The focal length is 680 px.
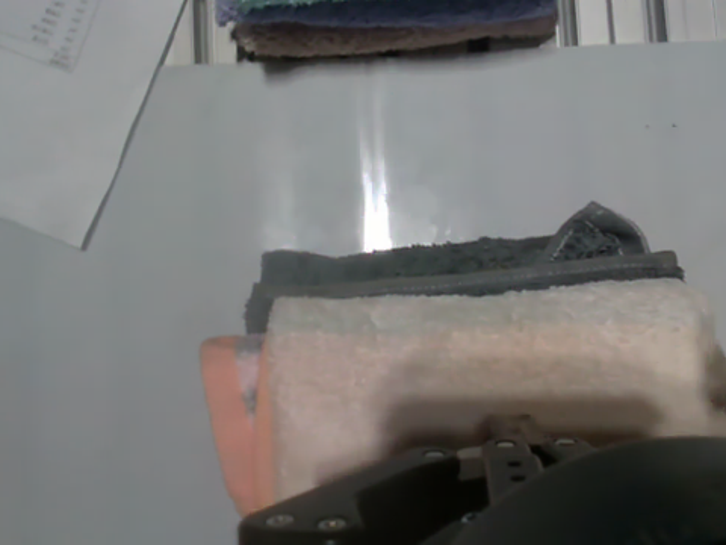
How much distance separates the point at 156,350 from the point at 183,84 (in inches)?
5.23

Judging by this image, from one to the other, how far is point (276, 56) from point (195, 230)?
0.096m

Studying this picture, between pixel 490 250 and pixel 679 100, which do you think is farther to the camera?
pixel 679 100

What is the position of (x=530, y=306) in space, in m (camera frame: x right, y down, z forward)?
(0.062, 0.013, 0.251)

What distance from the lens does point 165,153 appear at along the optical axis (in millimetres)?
345

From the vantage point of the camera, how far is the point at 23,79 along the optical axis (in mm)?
352

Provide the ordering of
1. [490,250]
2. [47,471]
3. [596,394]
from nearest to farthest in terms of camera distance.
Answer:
[596,394] → [490,250] → [47,471]

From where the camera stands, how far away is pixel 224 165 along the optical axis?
343 mm

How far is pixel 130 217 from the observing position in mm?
342

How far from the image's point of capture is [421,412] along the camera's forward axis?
240 mm

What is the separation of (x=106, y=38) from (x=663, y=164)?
28.5 centimetres

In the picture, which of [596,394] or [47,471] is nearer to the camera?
[596,394]

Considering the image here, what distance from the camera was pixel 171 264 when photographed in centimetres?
33.9

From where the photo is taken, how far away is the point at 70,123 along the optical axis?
348 mm

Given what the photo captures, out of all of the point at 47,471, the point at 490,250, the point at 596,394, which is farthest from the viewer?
the point at 47,471

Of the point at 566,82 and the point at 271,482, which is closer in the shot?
the point at 271,482

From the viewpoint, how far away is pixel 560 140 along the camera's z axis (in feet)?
1.104

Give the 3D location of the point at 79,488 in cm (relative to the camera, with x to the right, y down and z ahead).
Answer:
(-13.4, 10.2, 33.1)

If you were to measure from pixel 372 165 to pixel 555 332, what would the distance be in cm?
13.9

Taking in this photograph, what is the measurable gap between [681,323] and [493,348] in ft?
0.220

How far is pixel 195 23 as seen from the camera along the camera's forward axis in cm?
35.3

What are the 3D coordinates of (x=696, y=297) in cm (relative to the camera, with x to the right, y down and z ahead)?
(12.3, 0.9, 24.9)

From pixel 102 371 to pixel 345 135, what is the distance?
0.539 feet
